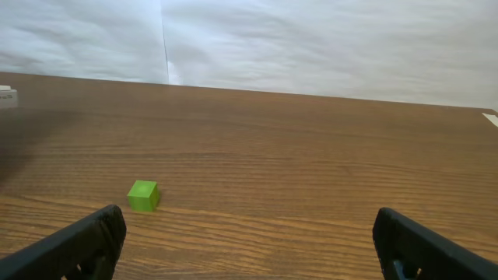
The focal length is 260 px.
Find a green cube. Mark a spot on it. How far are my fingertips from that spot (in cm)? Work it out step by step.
Where the fingertips would meet: at (248, 220), depth ~ 9.9 cm
Green cube: at (143, 195), depth ~ 30.1 cm
Forward = object depth - fingertip depth = 30.1 - 9.9 = 20.2 cm
Right of the fingertips ~ -12.4 cm
Down from the fingertips ~ 3.2 cm
Straight-line distance = sqrt(forward**2 + right**2 + down**2) = sqrt(20.2**2 + (-12.4)**2 + 3.2**2) = 23.9 cm
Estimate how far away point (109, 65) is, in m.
0.625
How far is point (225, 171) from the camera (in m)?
0.378
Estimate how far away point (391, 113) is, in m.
0.574
